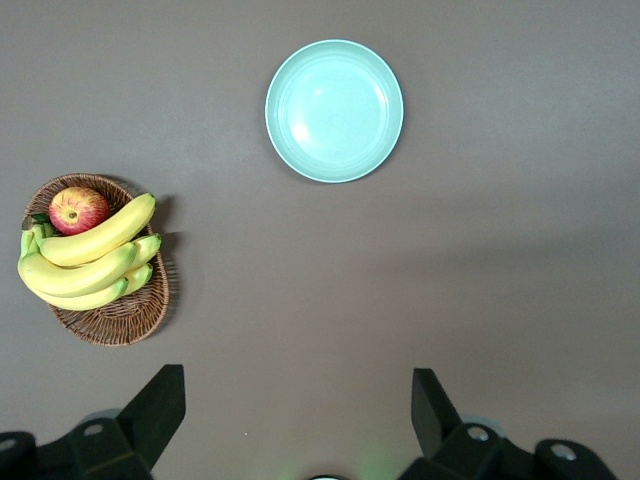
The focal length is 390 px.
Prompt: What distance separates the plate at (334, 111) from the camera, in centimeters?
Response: 57.4

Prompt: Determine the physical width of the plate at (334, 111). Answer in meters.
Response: 0.199

